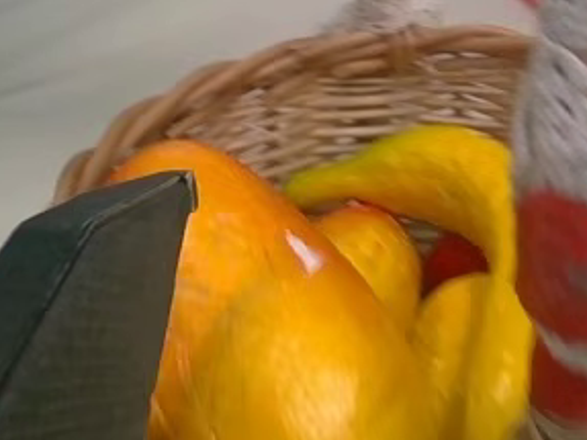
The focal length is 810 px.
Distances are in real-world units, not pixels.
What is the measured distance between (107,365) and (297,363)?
0.075 metres

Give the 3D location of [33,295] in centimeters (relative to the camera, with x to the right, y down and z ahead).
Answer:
(-2.1, 0.6, 7.1)

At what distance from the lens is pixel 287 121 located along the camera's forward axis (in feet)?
0.846

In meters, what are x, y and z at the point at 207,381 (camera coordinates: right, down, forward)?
(-0.015, 0.029, 0.152)

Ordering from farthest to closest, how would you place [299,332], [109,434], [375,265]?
[375,265] > [299,332] > [109,434]

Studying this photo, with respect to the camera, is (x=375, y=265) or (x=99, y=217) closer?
(x=99, y=217)

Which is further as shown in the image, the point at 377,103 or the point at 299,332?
the point at 377,103

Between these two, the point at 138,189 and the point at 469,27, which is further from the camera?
the point at 469,27

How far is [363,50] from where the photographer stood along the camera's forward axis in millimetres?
256

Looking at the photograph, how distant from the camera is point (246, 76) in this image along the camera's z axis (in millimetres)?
245

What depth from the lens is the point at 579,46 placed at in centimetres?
8.5

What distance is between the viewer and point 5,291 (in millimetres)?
72

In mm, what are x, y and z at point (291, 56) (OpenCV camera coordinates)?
(0, -51, 252)

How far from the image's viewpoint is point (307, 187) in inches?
10.23

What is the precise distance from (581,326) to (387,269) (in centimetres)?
13.3

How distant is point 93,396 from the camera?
7.6cm

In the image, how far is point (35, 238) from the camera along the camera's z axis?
78mm

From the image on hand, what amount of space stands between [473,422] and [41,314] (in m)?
0.121

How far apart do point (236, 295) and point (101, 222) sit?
0.271ft

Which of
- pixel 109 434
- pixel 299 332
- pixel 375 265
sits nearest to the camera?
pixel 109 434

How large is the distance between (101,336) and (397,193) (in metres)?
0.172

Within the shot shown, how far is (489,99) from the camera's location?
259 millimetres
